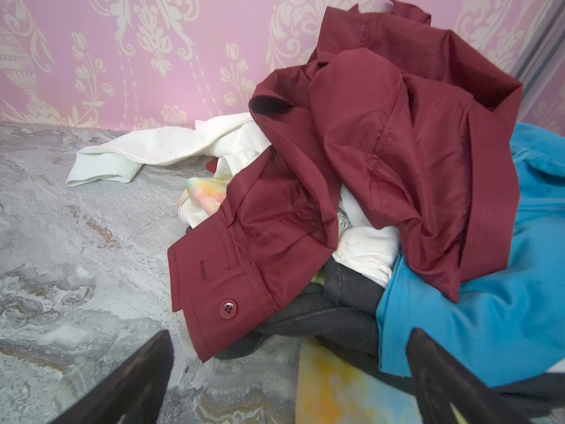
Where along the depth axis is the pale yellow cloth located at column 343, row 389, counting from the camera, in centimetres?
I'd estimate 17 cm.
